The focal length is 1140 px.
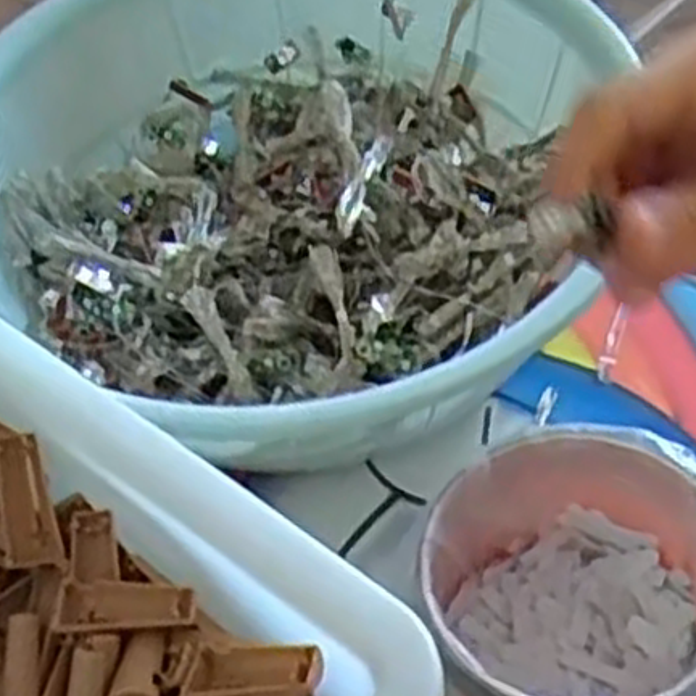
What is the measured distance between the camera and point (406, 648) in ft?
1.123

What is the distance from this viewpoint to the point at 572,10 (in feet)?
1.838

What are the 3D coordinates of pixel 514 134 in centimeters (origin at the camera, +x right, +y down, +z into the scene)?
(8.8, -11.1, 60.6)

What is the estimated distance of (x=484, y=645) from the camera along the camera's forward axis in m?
0.454

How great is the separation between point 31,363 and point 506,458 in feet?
0.601

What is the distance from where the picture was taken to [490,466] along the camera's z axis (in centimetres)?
43.0

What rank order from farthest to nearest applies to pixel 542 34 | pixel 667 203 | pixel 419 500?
1. pixel 542 34
2. pixel 419 500
3. pixel 667 203

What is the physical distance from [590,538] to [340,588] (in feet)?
0.479

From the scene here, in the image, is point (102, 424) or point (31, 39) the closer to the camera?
point (102, 424)

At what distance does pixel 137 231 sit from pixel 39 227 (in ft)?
0.171

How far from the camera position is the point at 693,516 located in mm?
417

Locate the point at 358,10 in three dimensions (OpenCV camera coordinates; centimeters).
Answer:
(0.6, -18.1, 63.0)

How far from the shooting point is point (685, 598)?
0.439 m

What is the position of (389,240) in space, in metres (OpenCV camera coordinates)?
(0.019, -0.049, 0.535)

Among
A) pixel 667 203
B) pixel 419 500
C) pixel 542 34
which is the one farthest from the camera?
pixel 542 34

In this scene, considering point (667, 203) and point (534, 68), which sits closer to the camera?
point (667, 203)

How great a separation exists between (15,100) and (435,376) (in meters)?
0.275

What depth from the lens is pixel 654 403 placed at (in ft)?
1.768

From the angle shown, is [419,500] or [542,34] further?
[542,34]

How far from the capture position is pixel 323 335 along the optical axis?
51.4 centimetres

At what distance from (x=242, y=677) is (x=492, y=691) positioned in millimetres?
84

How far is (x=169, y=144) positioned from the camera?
0.595 meters

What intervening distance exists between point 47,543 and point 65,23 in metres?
0.290
